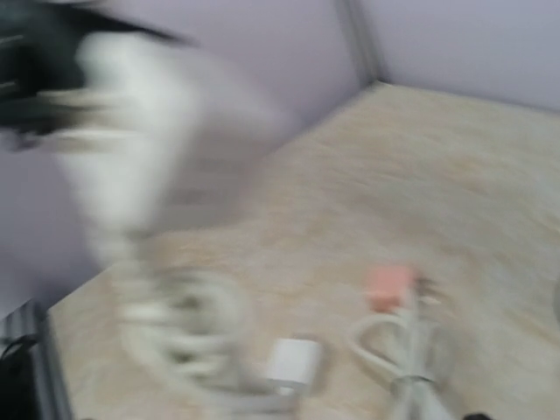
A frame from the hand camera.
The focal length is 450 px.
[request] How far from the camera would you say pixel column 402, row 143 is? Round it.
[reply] About 63 cm.
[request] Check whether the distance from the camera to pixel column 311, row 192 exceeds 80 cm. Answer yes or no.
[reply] No.
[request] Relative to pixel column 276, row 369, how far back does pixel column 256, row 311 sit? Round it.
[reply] My estimate is 10 cm.
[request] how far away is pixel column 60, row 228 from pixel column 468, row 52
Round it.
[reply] ~67 cm
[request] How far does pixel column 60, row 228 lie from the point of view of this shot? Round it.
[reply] Its depth is about 63 cm.
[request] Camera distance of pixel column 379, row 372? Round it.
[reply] That's 36 cm.
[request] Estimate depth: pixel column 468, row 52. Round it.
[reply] Approximately 63 cm.
